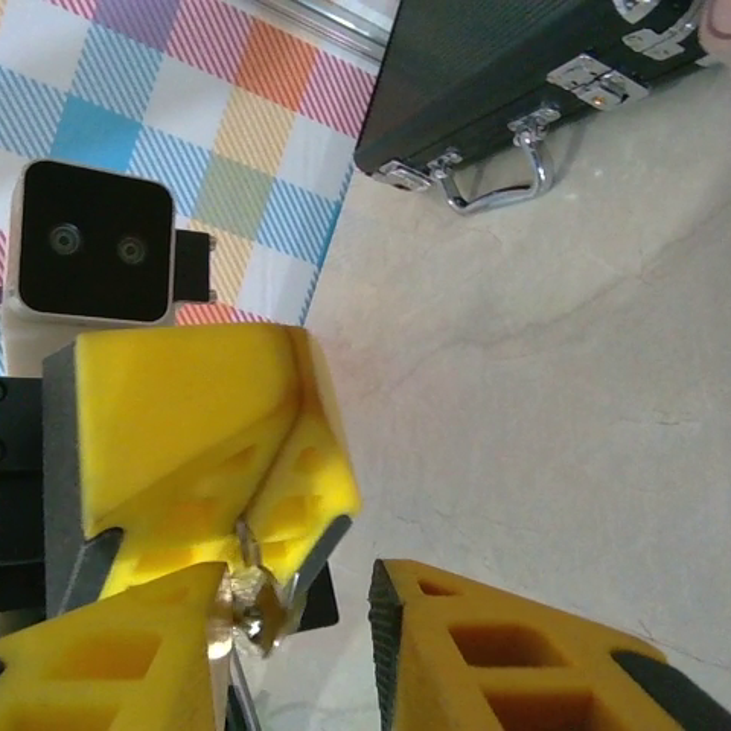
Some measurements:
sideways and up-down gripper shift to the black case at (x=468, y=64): 9.7 cm to the right, then 7.8 cm up
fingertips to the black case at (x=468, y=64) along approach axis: 31.3 cm
